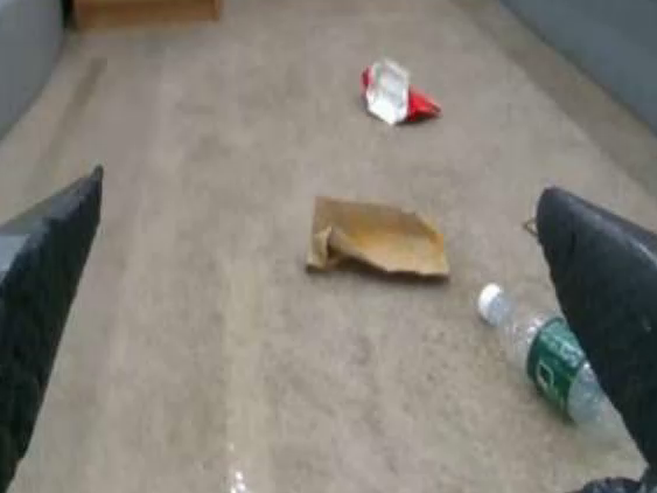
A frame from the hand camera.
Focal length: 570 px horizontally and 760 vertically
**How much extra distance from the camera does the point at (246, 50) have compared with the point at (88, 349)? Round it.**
28 inches

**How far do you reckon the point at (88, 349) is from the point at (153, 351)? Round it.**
3 inches

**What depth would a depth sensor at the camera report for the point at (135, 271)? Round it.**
30 inches

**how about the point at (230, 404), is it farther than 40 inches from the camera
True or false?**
false

